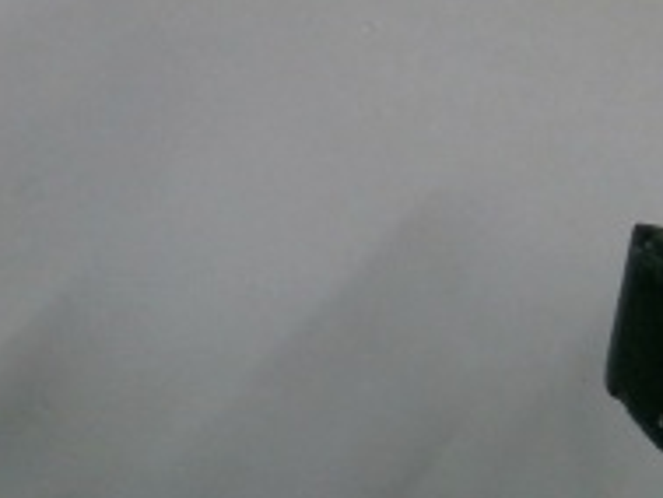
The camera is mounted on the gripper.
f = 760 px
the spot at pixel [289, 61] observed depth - 14.3 cm
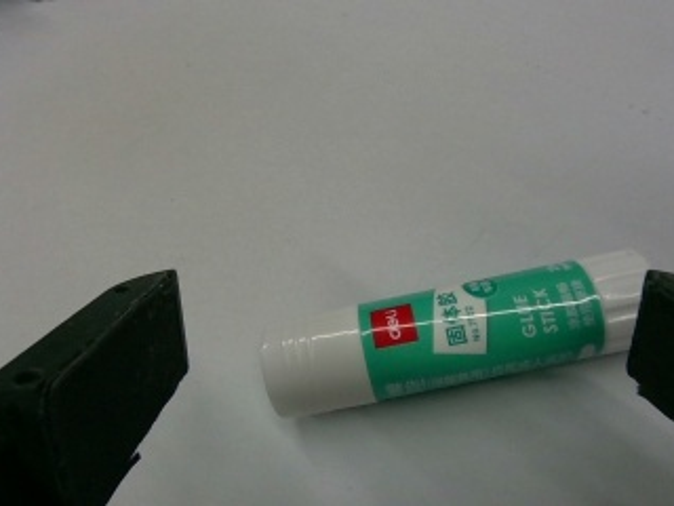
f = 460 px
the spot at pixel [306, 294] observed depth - 15.2 cm
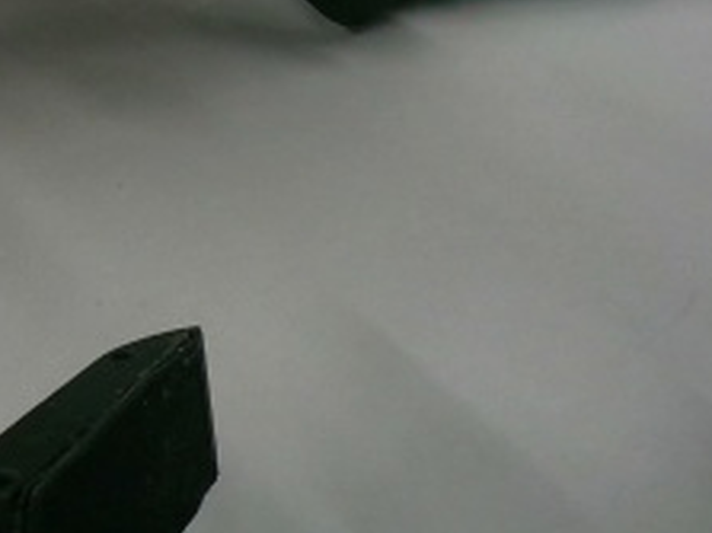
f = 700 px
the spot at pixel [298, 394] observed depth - 12.9 cm
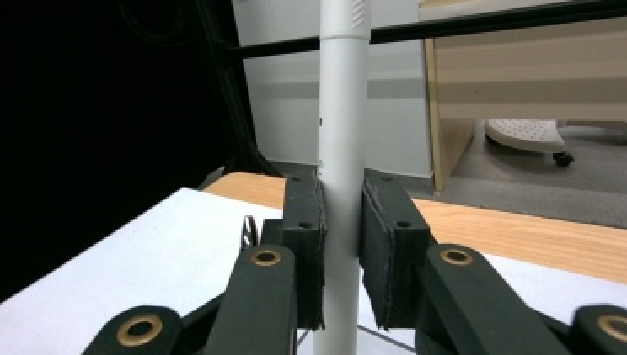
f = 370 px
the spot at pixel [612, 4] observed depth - 72.9 cm
